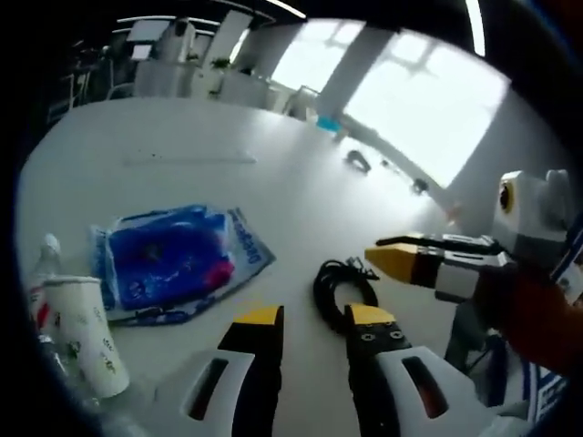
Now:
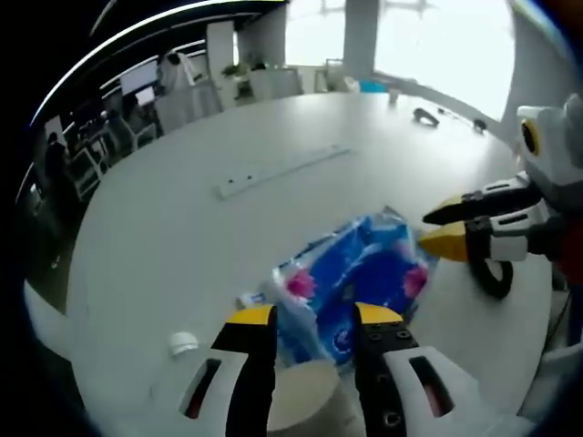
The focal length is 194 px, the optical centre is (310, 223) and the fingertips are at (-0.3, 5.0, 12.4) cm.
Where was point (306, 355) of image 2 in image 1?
[106, 288]
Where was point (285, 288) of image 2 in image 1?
[113, 235]
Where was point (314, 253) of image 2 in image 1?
[149, 217]
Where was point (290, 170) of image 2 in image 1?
[192, 159]
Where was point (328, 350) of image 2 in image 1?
[119, 291]
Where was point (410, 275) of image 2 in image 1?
[218, 266]
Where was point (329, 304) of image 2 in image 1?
[132, 253]
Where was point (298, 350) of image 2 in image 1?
[104, 283]
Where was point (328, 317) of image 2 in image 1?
[129, 266]
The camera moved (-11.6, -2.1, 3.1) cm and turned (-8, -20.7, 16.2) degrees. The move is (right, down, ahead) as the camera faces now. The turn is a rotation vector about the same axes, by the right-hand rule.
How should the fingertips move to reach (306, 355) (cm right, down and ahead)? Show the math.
In image 1: (106, 288)
Lens distortion: too large to triangulate
Depth by eye ≈ 13.2 cm
Right of the camera ≈ -0.3 cm
Down from the camera ≈ 10.8 cm
From the fingertips = (right, down, depth) - fingertips = (-0.3, 10.8, 13.2) - (-0.3, 5.0, 12.4) = (0.0, 5.8, 0.8) cm
Is that point where the fingertips would close? no
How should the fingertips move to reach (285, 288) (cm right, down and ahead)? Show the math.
In image 1: (113, 235)
Lens distortion: too large to triangulate
Depth by eye ≈ 16.5 cm
Right of the camera ≈ -2.2 cm
Down from the camera ≈ 5.7 cm
From the fingertips = (right, down, depth) - fingertips = (-2.2, 5.7, 16.5) - (-0.3, 5.0, 12.4) = (-1.9, 0.7, 4.1) cm
Is that point where the fingertips would close? no
